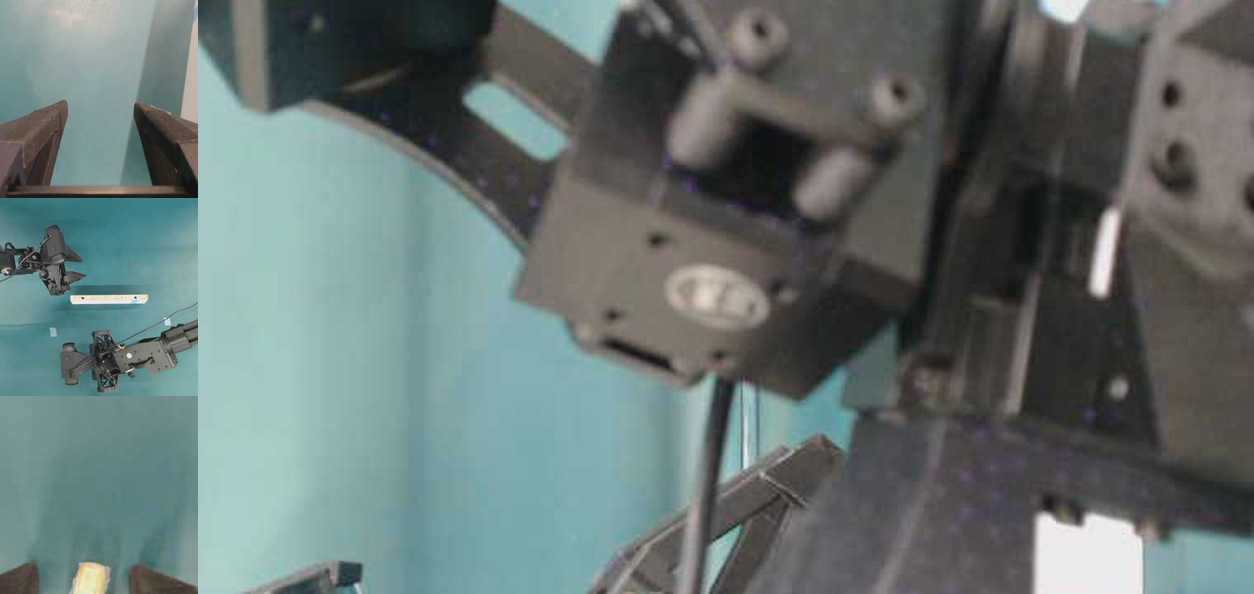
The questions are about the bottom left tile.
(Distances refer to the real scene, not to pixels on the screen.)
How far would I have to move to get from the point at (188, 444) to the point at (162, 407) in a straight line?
1.2cm.
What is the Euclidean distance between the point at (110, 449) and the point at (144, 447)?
0.9cm.
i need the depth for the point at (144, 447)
16.5cm.
